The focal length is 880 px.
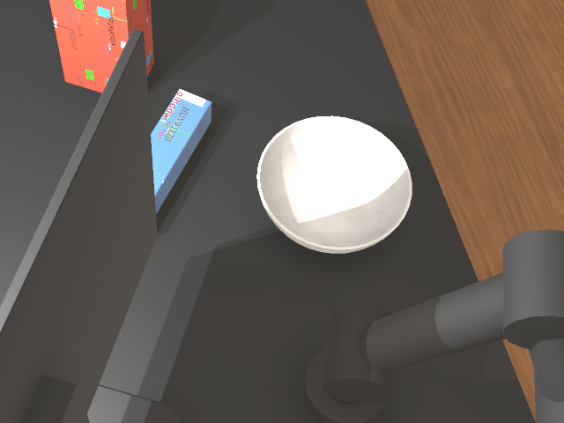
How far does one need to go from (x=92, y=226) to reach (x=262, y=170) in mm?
361

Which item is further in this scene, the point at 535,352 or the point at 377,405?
the point at 377,405

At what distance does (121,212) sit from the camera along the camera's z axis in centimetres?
71.3

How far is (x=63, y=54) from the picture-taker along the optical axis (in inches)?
40.49

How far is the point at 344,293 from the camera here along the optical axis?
38.22 inches

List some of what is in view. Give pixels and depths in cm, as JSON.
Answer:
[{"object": "bowl", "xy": [334, 184], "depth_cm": 103.4}]

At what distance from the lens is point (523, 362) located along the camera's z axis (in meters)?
1.63

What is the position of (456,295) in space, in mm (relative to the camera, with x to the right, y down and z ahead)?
(141, 68, 711)

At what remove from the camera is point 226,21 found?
114.7 cm

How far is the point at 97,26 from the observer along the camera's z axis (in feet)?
3.17

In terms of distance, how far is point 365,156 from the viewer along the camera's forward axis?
3.370 ft

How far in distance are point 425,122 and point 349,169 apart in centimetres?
88.6

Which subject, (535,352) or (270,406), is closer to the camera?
(535,352)

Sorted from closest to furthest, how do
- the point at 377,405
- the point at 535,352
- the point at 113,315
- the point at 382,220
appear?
the point at 535,352 → the point at 113,315 → the point at 377,405 → the point at 382,220

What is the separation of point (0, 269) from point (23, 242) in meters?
0.04

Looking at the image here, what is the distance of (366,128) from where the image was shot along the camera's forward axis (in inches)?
39.70

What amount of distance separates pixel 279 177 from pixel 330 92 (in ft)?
0.52

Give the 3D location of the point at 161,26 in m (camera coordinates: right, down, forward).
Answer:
(-0.154, -0.236, 1.133)
